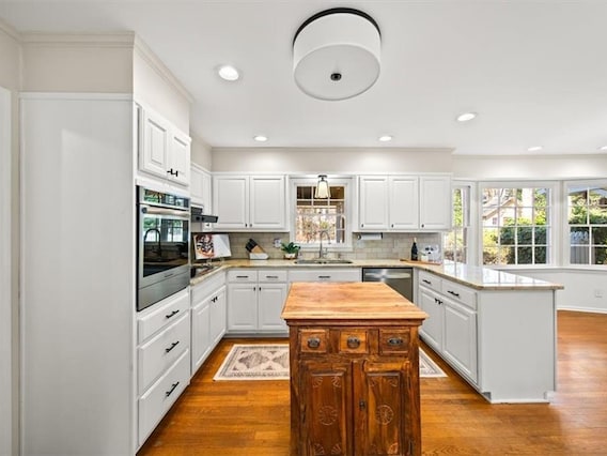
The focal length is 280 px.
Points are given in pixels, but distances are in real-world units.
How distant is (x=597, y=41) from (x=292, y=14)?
1915mm

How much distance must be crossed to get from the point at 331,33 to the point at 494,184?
4.36 m

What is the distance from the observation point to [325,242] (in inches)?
166

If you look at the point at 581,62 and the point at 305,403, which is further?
the point at 581,62

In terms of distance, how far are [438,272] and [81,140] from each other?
317 centimetres

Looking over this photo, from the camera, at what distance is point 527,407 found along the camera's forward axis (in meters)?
2.15

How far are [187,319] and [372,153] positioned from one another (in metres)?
3.21

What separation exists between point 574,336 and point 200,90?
16.6 feet

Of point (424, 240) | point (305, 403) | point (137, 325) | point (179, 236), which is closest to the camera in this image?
point (305, 403)

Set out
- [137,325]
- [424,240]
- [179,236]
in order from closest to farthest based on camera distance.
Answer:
[137,325] < [179,236] < [424,240]

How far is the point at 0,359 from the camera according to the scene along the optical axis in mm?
1549

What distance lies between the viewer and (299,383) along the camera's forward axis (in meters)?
1.41

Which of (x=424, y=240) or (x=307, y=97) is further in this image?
(x=424, y=240)

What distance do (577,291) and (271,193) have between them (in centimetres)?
514

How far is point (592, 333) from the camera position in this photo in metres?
3.53

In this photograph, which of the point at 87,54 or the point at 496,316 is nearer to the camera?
the point at 87,54

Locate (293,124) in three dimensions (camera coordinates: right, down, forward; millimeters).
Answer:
(-115, -1164, 3130)

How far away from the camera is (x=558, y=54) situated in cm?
184

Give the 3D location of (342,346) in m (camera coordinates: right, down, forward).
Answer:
(0.20, 0.61, 1.44)

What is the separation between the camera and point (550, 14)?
1.51 metres

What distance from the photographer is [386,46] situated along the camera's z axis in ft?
5.76

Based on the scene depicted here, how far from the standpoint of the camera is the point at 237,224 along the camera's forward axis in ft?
12.9

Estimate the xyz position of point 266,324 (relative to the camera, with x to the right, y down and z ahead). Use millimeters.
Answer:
(-465, 1217, 3494)
